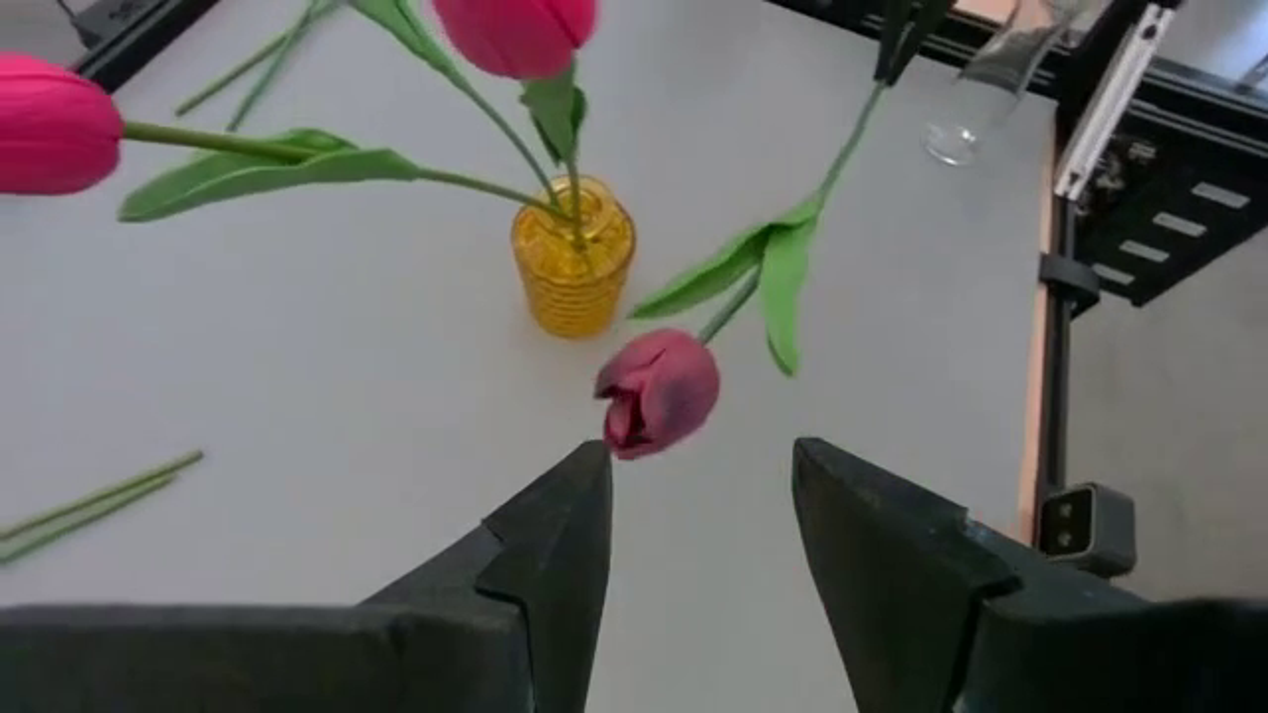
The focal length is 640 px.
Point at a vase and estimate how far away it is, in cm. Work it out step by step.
Position in the image: (571, 260)
Edges: (521, 276), (635, 244)
Size in the image = √((635 - 521)² + (276 - 244)²) = 118 px
Real size ≈ 6.9 cm
Depth = focal length · real size / size in the image = 640 · 6.9 / 118 = 37.4 cm
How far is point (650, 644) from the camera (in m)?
0.348
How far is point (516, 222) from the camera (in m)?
0.375
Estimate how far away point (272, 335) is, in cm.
40.5
